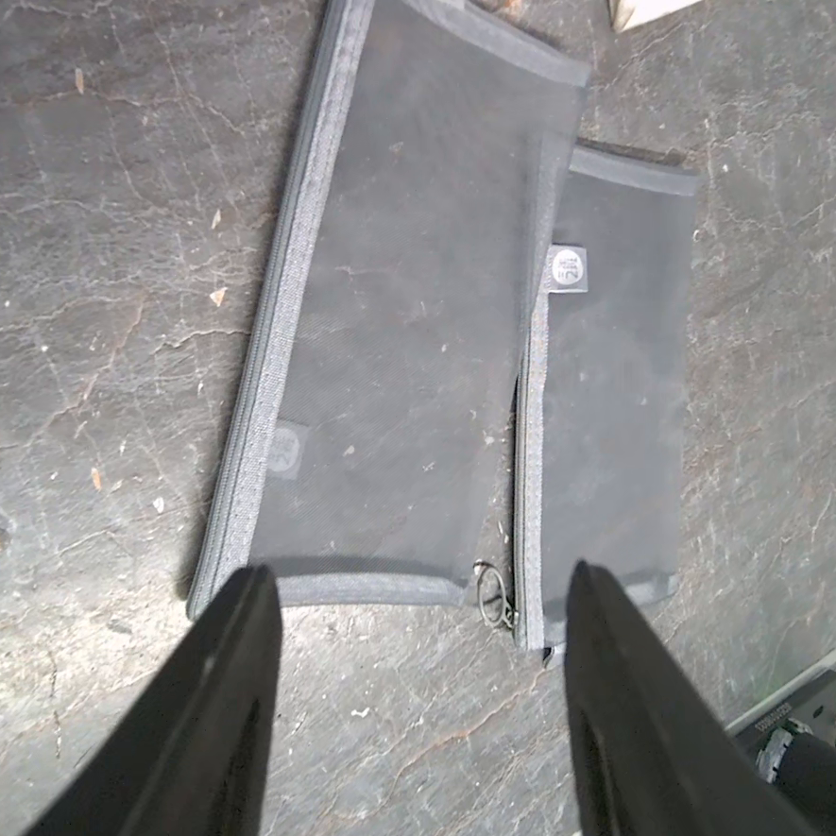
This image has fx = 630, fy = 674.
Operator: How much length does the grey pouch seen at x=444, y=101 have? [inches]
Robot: ~9.0 inches
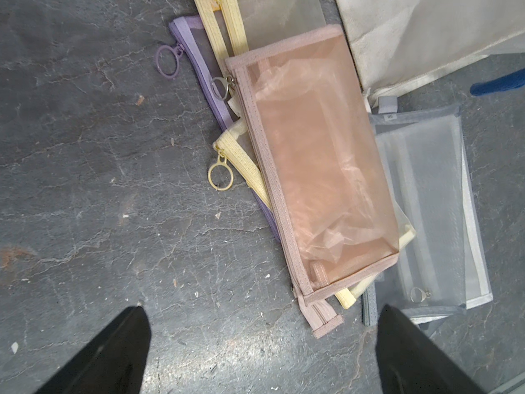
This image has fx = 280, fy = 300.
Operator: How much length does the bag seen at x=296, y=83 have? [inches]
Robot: ~8.7 inches
